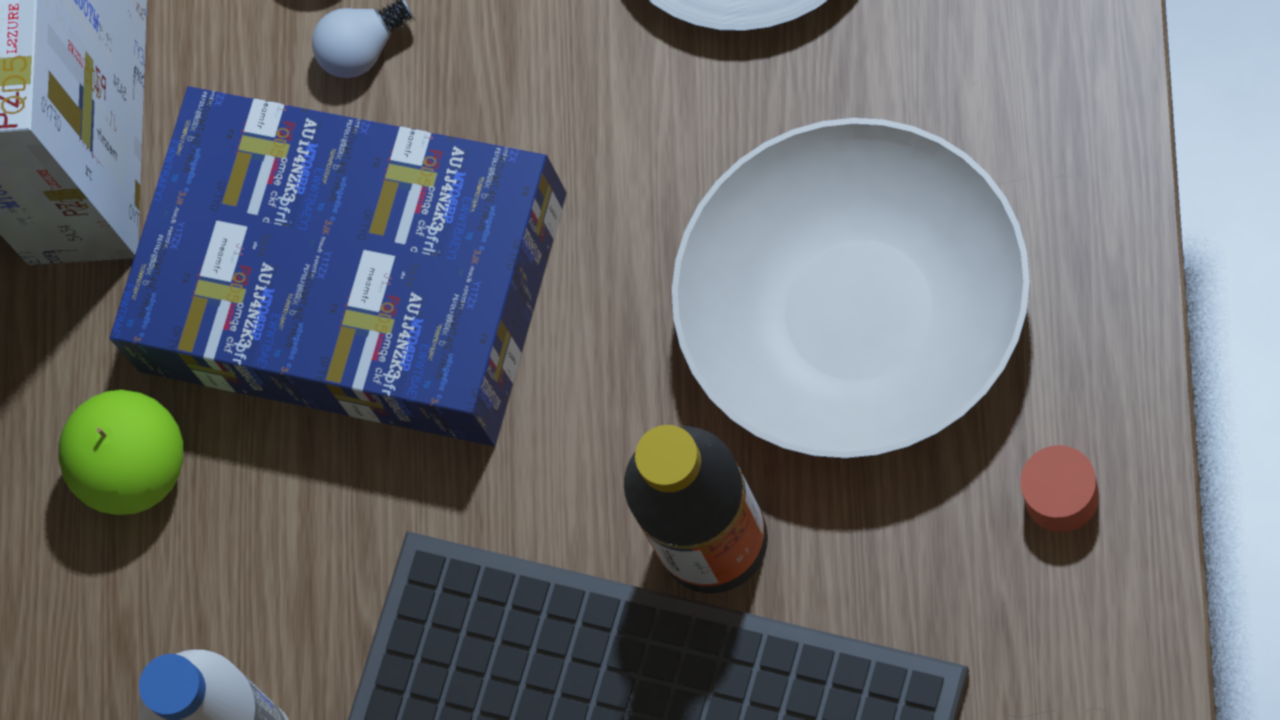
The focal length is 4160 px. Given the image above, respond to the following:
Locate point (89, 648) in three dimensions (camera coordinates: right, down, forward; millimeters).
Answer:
(-288, 151, 2173)

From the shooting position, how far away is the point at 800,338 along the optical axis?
215.7 cm

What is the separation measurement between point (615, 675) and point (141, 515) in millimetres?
277

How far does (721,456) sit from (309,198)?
0.287 meters

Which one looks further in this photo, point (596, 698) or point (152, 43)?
point (152, 43)

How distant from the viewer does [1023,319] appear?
2099mm

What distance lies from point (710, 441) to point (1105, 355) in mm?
231

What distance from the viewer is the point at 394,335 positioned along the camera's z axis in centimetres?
213.7

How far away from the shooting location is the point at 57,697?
216.8 centimetres

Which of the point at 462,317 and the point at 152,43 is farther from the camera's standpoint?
the point at 152,43

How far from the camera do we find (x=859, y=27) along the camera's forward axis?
221.1cm

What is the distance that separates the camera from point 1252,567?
270.0 cm

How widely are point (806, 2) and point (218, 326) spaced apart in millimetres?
354

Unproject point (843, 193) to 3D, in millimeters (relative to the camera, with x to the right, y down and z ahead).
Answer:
(106, -87, 2170)

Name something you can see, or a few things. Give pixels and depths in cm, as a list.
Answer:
- bulb [356, 37]: 222.0 cm
- box [340, 264]: 215.5 cm

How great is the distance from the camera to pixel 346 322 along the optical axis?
214.4cm

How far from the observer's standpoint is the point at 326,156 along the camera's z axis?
217.5 centimetres
